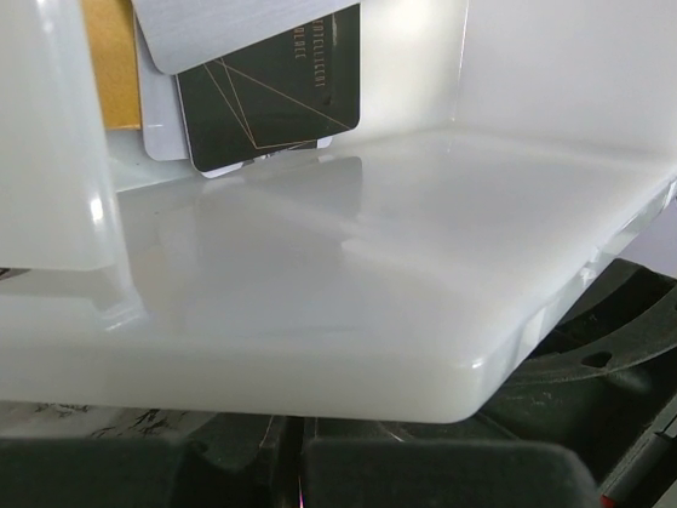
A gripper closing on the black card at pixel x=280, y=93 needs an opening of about 25 mm.
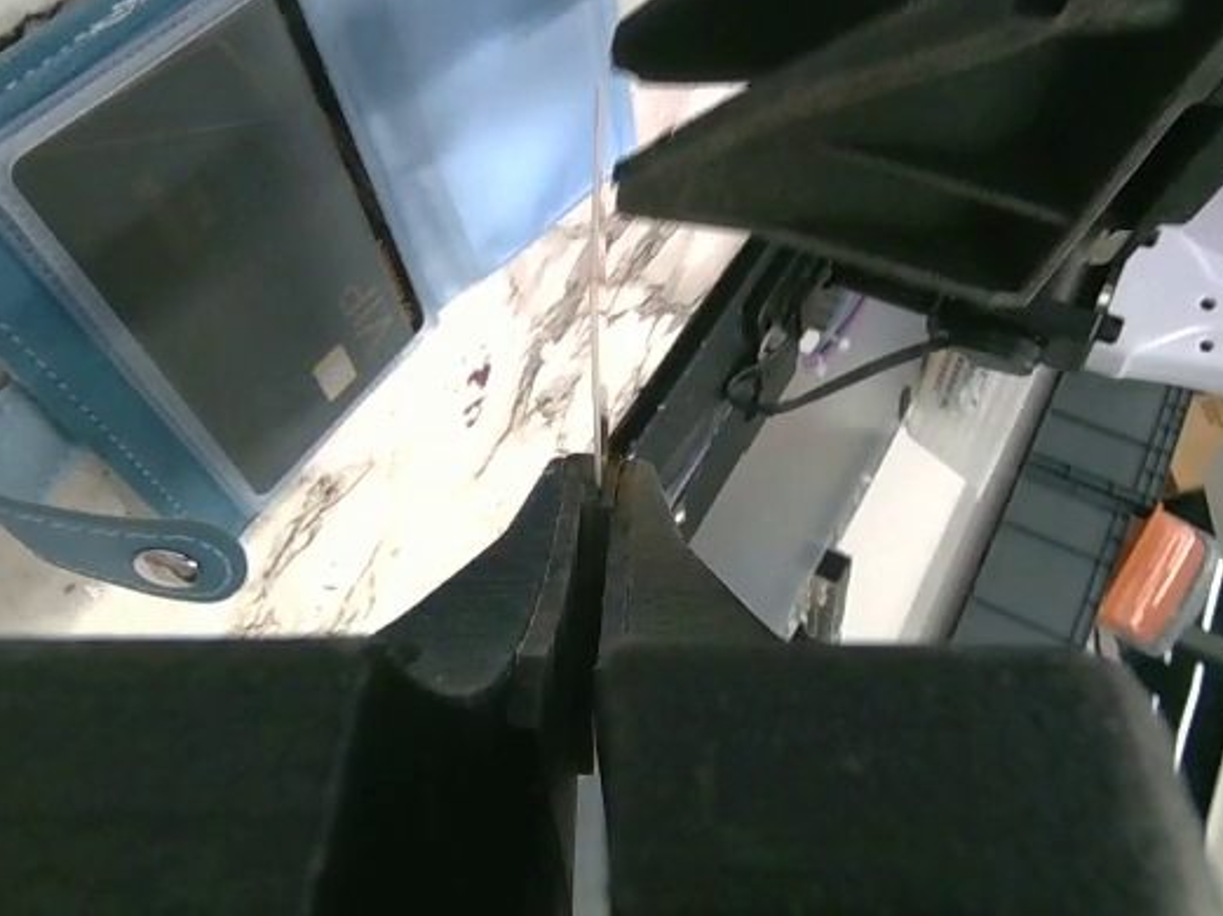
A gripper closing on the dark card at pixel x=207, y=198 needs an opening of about 52 mm.
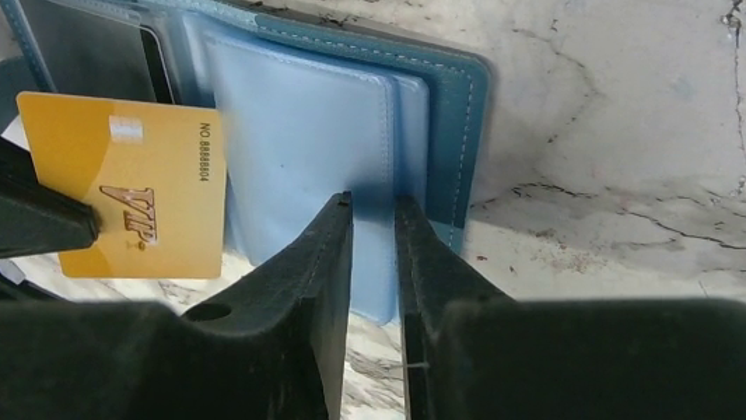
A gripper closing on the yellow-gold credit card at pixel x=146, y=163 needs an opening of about 54 mm.
